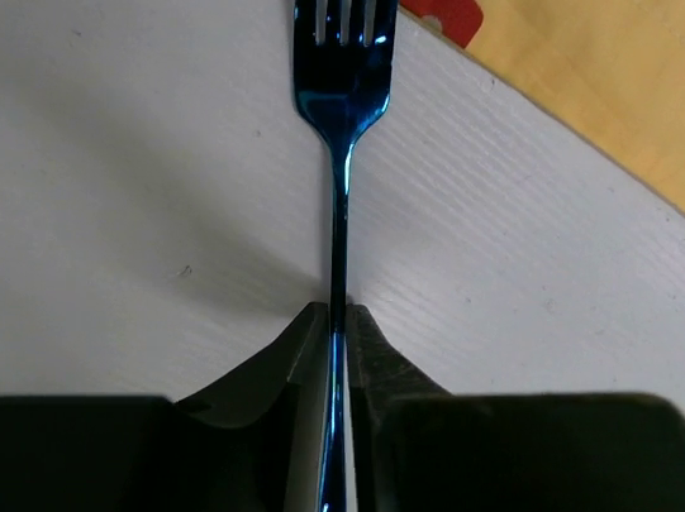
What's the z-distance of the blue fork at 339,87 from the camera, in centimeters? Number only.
11.8

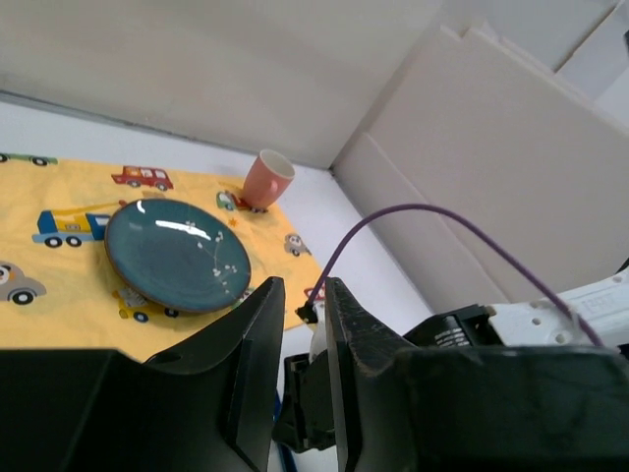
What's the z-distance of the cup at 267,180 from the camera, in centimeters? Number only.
72.6

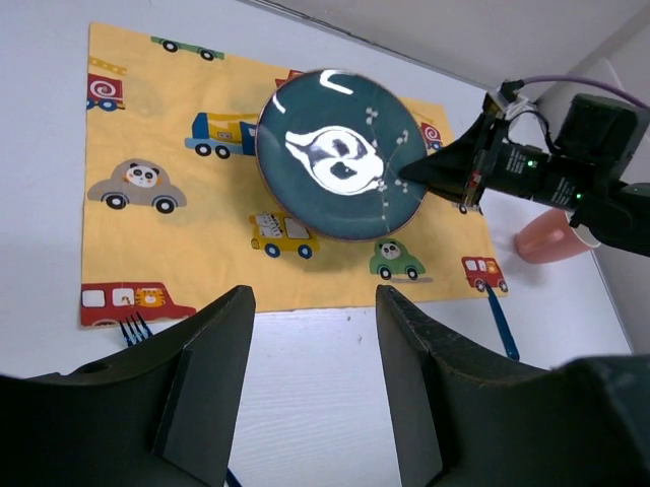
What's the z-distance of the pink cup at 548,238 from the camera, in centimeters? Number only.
60.2

